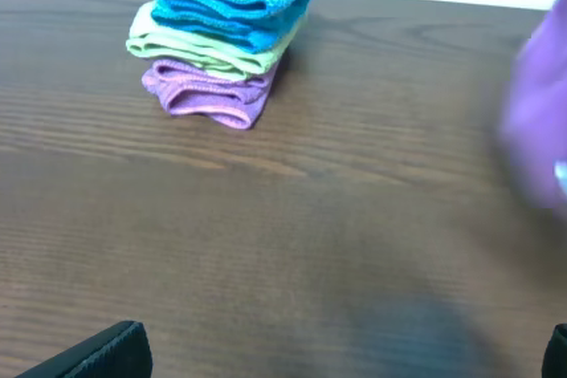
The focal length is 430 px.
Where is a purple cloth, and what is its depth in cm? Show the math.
Location: (195, 93)
Endpoints: (150, 91), (267, 97)
Span in pixels = √((267 − 150)² + (97 − 91)²) = 117 px
Actual span ≈ 9.5 cm
Depth = focal length × actual span ÷ span in pixels = 430 × 9.5 ÷ 117 = 34.9 cm
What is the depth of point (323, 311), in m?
0.245
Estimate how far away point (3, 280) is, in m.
0.246
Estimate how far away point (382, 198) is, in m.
0.308
